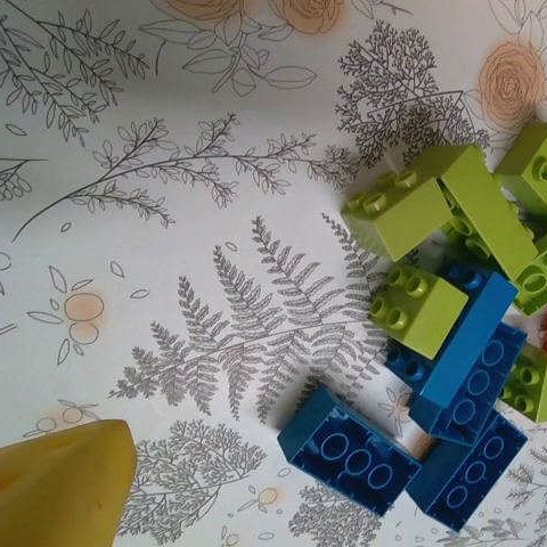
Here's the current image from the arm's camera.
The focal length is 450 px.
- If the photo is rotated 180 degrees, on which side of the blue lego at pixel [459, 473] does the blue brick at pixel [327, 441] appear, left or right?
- right
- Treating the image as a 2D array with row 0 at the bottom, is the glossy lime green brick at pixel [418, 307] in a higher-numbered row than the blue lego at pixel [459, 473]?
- yes
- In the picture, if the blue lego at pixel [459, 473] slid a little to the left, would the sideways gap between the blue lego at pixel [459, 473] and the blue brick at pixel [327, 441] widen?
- no
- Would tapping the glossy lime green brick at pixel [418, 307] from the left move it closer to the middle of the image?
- no
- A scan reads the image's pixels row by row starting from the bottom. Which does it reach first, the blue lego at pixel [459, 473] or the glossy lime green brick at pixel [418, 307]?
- the blue lego
